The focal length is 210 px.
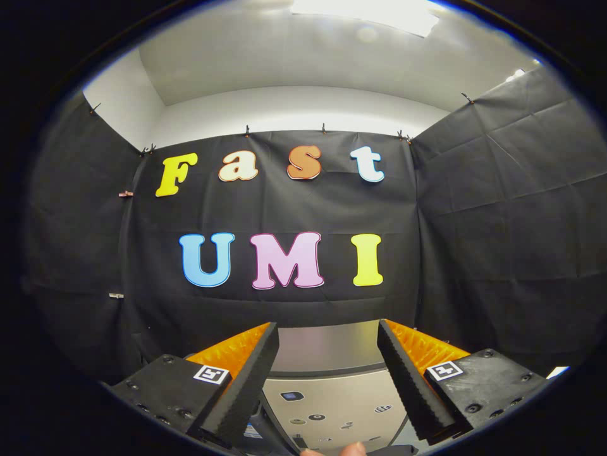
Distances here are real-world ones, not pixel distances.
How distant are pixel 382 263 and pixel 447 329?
0.56 metres

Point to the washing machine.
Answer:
(329,392)

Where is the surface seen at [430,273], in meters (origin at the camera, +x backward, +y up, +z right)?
(-0.928, -0.275, 0.673)

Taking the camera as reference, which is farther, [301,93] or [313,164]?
[301,93]

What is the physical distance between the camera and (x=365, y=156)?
1.18 m

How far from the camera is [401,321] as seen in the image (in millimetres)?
944

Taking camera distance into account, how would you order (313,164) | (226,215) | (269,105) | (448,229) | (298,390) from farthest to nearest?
(269,105)
(313,164)
(226,215)
(448,229)
(298,390)

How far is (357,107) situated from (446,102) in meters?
1.39

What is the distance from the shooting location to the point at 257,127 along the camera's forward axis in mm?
1261

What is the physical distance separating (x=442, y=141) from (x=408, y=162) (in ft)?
1.06

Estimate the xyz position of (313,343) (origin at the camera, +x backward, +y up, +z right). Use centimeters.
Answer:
(-44.5, -33.1, 1.5)

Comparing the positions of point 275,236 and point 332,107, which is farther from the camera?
point 332,107

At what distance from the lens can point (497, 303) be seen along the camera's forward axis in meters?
0.49

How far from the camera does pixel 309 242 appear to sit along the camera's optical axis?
3.432 feet

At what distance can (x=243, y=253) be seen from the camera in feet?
3.35

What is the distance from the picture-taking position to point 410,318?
95.0 centimetres

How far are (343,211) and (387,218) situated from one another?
25.1 cm

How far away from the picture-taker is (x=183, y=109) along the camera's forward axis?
1.64 metres
